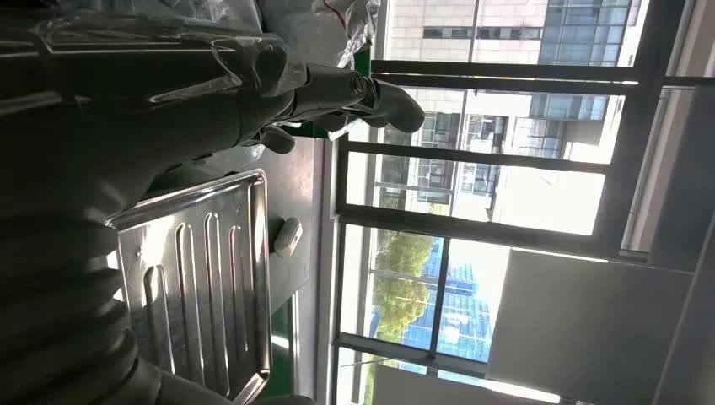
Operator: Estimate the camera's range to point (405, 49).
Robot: ~2.21 m
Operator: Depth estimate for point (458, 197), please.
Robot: ~2.26 m
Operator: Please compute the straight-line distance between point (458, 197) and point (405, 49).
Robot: ~0.96 m
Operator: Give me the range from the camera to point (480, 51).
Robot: ~2.07 m
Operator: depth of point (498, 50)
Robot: ~2.04 m
